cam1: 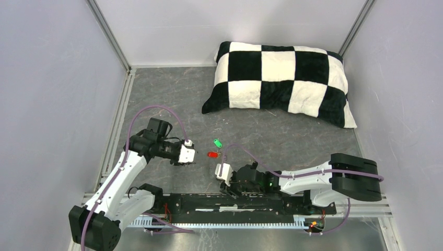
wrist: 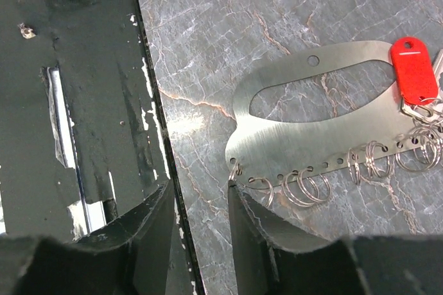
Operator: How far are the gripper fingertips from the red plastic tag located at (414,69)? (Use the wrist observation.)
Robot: ~6 inches.
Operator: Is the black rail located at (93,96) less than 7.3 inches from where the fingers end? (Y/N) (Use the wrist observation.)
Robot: Y.
